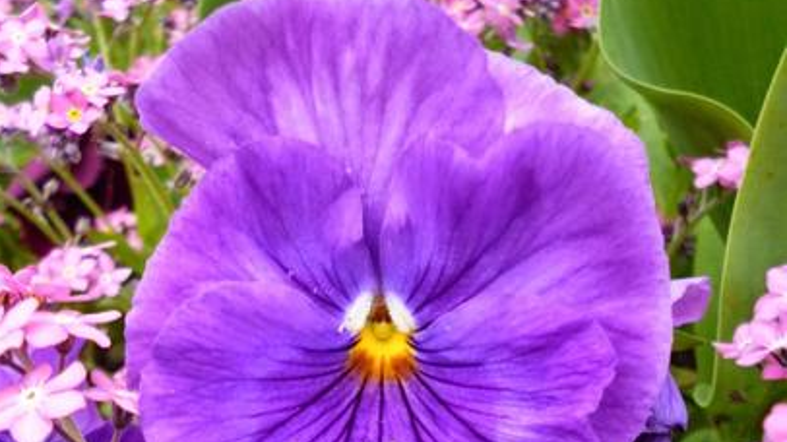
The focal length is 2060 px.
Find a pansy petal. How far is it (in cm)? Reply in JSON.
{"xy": [324, 76], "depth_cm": 22.0}
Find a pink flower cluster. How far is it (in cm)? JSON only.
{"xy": [31, 334], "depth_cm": 20.6}
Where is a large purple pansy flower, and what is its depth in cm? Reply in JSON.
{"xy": [392, 301], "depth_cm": 23.2}
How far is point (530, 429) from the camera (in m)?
0.225
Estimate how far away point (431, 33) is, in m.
0.217
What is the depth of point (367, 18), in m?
0.216
